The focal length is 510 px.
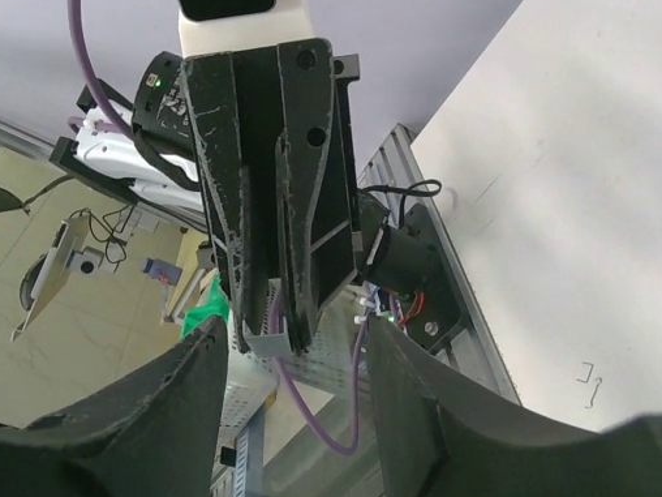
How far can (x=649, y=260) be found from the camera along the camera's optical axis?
329mm

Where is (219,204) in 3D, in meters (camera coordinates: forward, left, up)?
(0.182, 0.040, 0.016)

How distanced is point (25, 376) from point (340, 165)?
2.995m

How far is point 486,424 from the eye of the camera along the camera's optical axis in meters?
0.071

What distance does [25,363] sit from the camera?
2.632 meters

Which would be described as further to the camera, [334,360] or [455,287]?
[334,360]

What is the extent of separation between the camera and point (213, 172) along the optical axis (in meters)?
0.189

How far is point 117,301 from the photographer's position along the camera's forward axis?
3051 millimetres

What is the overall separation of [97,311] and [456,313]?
2942mm

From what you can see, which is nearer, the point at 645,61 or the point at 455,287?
the point at 645,61

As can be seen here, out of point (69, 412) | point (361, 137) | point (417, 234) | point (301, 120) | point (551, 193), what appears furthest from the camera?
point (361, 137)

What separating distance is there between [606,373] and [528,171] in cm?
20.7

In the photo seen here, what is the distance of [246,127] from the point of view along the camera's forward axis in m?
0.209

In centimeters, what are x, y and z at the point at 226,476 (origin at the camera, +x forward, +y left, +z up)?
(78.8, 16.8, -36.4)

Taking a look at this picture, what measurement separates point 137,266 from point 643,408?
10.625 ft

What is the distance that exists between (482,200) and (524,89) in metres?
0.124

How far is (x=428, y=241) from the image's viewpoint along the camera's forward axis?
0.546m

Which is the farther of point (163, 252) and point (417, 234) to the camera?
point (163, 252)

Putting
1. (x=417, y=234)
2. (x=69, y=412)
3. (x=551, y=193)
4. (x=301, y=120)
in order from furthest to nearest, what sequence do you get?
(x=417, y=234), (x=551, y=193), (x=301, y=120), (x=69, y=412)

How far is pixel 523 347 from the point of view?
384mm

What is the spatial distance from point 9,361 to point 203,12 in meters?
2.995

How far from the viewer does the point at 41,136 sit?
774mm

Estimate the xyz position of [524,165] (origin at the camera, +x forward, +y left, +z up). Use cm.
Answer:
(47.5, -17.6, 7.6)
